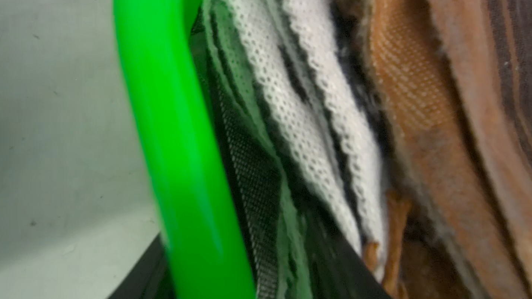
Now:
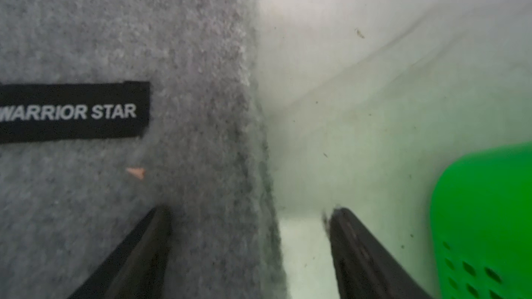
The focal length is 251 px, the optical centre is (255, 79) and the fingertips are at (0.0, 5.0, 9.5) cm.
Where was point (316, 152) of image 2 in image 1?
[22, 33]
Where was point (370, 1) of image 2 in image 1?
out of view
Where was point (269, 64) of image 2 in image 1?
out of view
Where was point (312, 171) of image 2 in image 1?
[17, 52]
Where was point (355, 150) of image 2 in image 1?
[76, 31]
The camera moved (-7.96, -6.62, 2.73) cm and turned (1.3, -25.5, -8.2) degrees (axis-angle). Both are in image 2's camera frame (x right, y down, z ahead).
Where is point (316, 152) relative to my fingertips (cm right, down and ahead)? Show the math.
Match in image 1: (22, 33)
Lens distortion: small
With the camera's turn undone = (22, 33) rotated by (-1.3, 25.5, 8.2) degrees = (183, 30)
Disparity in x = 183 - 316 = -133 px
Pixels from centre = 183 - 255 = -72 px
Depth = (focal length * move right - pixels from centre * move ahead) / disparity = (251 * (-7.96) - (-72) * 2.73) / (-133) = (-1997.96 - (-196.56)) / (-133) = -1801.4 / (-133) = 13.5 cm
Right of the camera ~ 3.3 cm
Down from the camera ~ 3.7 cm
From the fingertips = (right, down, depth) - fingertips = (3.3, 3.7, 13.5) - (0.0, 5.0, 9.5) = (3.3, -1.3, 4.0) cm
If I closed now, would that point be between the fingertips? no
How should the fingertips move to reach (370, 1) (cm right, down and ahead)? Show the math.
Match in image 1: out of view, so can't triangulate
Estimated depth ~ 15.5 cm
Right of the camera ~ 7.1 cm
Down from the camera ~ -4.6 cm
From the fingertips = (right, down, depth) - fingertips = (7.1, -4.6, 15.5) - (0.0, 5.0, 9.5) = (7.1, -9.6, 6.0) cm
If I closed now, would that point be between the fingertips? no
